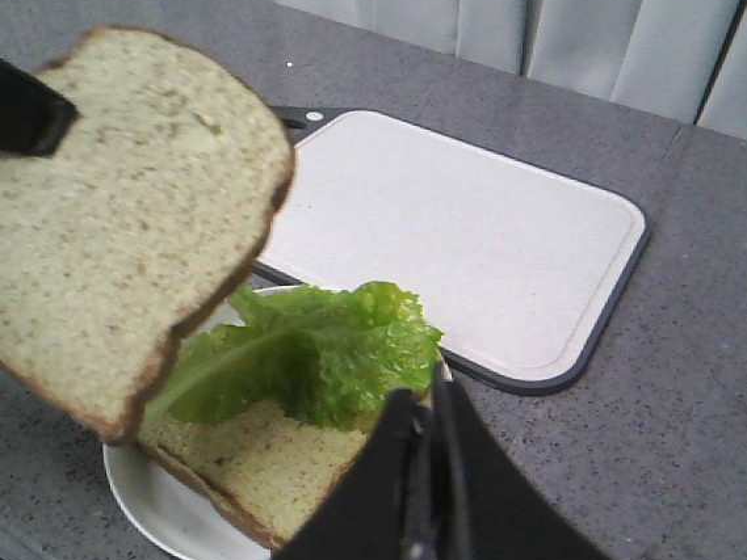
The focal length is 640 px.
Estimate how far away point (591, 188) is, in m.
0.562
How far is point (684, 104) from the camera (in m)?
0.676
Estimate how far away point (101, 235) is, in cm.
23.9
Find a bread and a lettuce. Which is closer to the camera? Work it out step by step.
Bread: pixel (133, 228), depth ~ 24.1 cm
Lettuce: pixel (319, 352), depth ~ 33.8 cm
Depths: 24.1 < 33.8
Closer: bread
